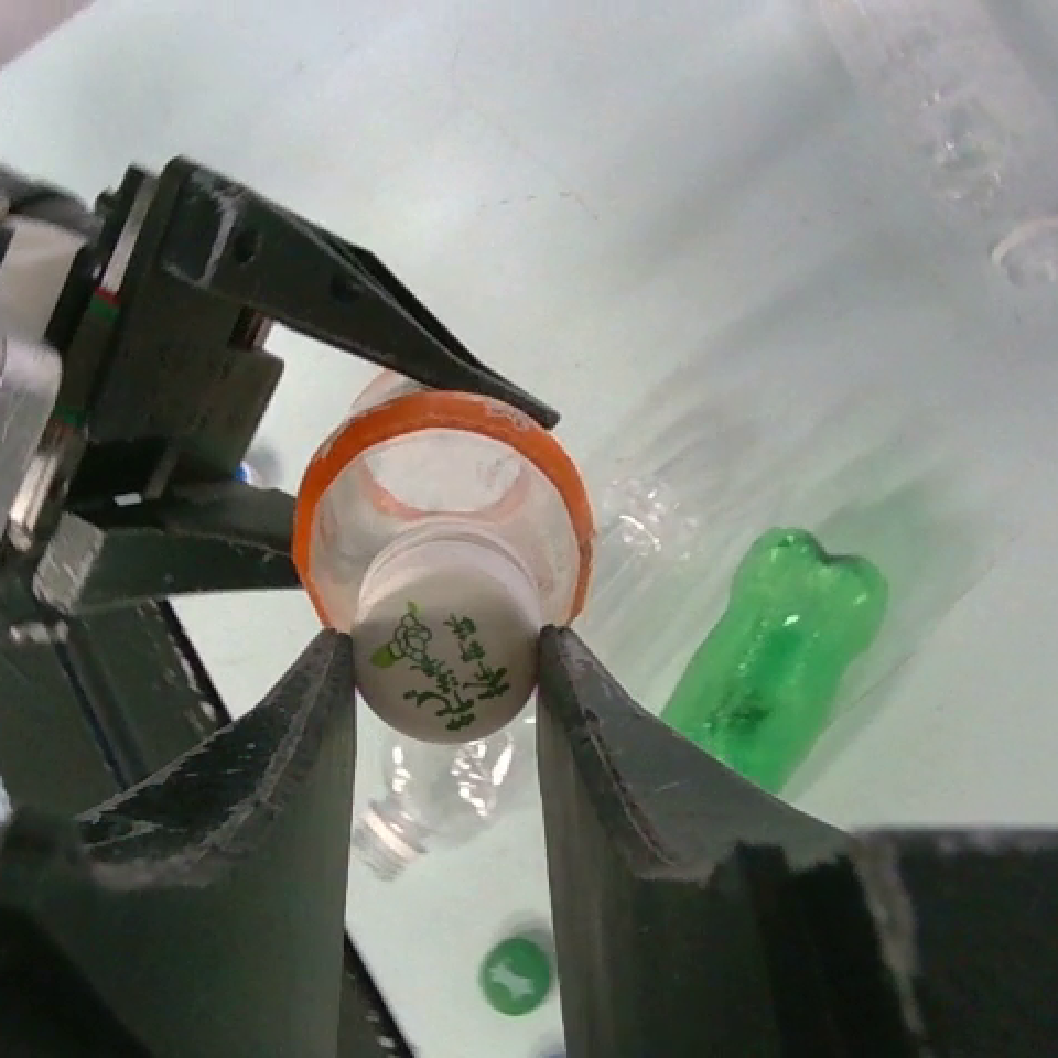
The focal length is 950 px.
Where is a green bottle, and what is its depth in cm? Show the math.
Location: (783, 644)
Edge pixels: (718, 621), (838, 687)
Size in pixels = √((838 − 718)² + (687 − 621)²) = 137 px
Real size ≈ 5.3 cm
Depth = focal length × real size ÷ size in pixels = 950 × 5.3 ÷ 137 = 36.8 cm
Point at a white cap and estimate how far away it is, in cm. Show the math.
Location: (446, 629)
Edge pixels: (431, 742), (462, 524)
Size in pixels = √((462 − 431)² + (742 − 524)²) = 220 px
Real size ≈ 3.4 cm
Depth = focal length × real size ÷ size in pixels = 950 × 3.4 ÷ 220 = 14.7 cm
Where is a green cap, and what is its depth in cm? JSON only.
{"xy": [516, 964], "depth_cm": 40.7}
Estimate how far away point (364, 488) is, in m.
0.177
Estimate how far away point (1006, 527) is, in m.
0.422
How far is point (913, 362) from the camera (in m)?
0.454
